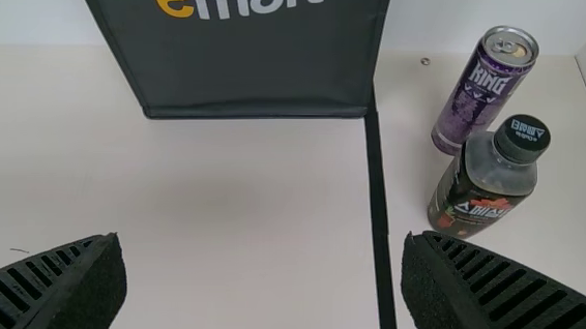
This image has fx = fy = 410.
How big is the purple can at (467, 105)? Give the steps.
Actual size ≈ 15.6 cm
Edge pixels: (437, 147), (522, 31)
Size in pixels = sqrt((522 - 437)^2 + (147 - 31)^2) = 144 px
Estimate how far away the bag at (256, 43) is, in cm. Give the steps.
Actual size ≈ 28.1 cm
Edge pixels: (109, 43), (378, 43)
Size in pixels = 378 - 109 = 269 px
Depth = focal length * actual size / size in pixels = 410 * 28.1 / 269 = 42.8 cm
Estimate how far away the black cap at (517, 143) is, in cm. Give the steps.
Actual size ≈ 4.1 cm
Edge pixels: (506, 157), (538, 120)
Size in pixels = sqrt((538 - 506)^2 + (157 - 120)^2) = 49 px
Depth = focal length * actual size / size in pixels = 410 * 4.1 / 49 = 34.3 cm
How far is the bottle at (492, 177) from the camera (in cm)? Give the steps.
Actual size ≈ 7.2 cm
Edge pixels: (456, 155), (524, 198)
Size in pixels = sqrt((524 - 456)^2 + (198 - 155)^2) = 80 px
Depth = focal length * actual size / size in pixels = 410 * 7.2 / 80 = 36.9 cm
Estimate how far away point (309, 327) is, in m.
0.424
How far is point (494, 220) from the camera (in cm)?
41.2
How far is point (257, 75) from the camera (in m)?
0.460
